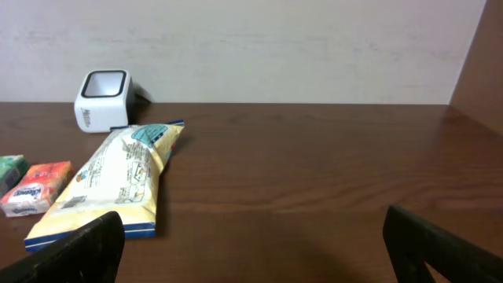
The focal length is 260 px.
jaw tips to the green packet at (14,166) forward along the approach axis - 0.224 metres
finger-to-white printed packet at (114,184) gap - 0.264 metres
left/right shift for the green packet at (14,166) - 0.321 metres to the left
